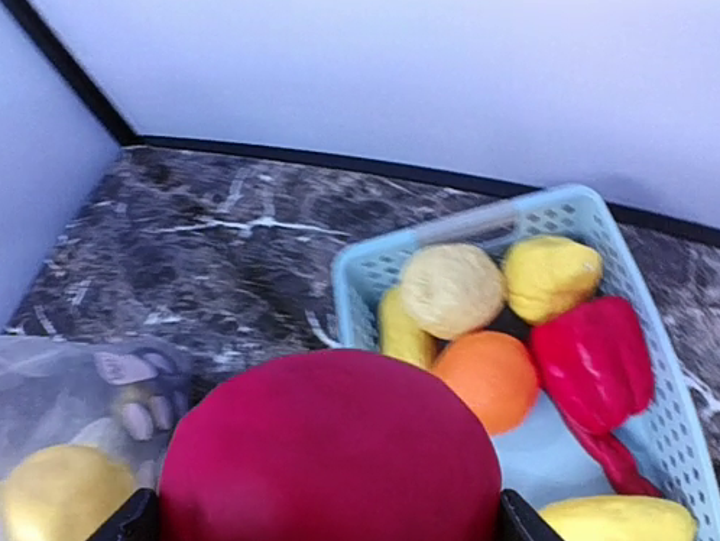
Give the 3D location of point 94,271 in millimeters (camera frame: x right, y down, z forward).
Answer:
(-349, 1, 589)

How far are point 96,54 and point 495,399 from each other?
0.68 meters

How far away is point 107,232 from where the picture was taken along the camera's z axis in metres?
0.62

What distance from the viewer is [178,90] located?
23.82 inches

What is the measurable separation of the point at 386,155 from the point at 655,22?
1.068 ft

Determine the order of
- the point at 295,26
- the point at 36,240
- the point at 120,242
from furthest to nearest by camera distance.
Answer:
the point at 36,240 > the point at 120,242 > the point at 295,26

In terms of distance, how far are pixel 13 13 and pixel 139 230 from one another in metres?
0.39

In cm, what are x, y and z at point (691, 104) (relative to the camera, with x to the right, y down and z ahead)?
(26.0, -12.7, 31.3)

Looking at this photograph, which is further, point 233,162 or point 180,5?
point 233,162

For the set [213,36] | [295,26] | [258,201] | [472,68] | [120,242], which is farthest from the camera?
[120,242]

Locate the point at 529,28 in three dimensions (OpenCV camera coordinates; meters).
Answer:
(0.132, -0.183, 0.334)

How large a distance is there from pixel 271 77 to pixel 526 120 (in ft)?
0.91

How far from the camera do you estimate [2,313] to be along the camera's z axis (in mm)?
612

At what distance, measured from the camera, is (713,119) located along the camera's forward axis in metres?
0.31

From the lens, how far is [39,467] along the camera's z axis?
0.22m

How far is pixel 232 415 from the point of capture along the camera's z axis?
86mm

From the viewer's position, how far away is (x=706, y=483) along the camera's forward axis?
0.23 metres

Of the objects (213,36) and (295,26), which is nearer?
(295,26)

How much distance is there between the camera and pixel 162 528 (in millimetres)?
81

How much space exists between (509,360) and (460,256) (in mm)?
77

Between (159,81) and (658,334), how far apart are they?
2.093 feet

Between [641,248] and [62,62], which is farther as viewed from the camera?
[62,62]

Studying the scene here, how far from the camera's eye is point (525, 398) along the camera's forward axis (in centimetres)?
31.0
